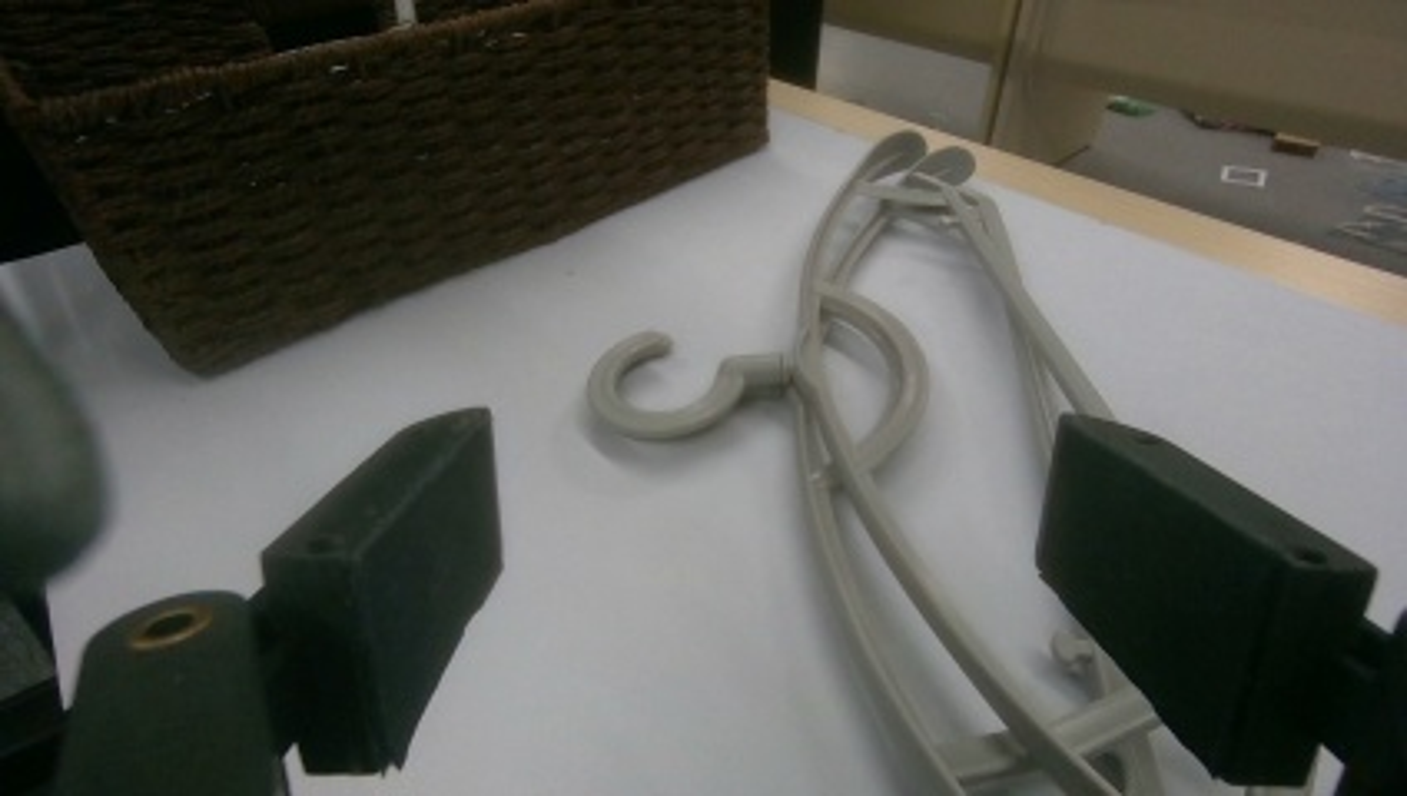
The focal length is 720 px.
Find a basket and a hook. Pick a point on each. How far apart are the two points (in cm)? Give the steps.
Basket: pixel (416, 150), depth ≈ 34.2 cm
Hook: pixel (665, 389), depth ≈ 31.0 cm
Gap across the image ≈ 16.6 cm
Depth gap = 34.2 − 31.0 = 3.2 cm
Straight-line distance = √(gap across the image² + depth gap²) = √(16.6² + 3.2²) = 16.9 cm
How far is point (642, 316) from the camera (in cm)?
35.3
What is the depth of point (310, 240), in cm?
33.0
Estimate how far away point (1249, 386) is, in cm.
29.4
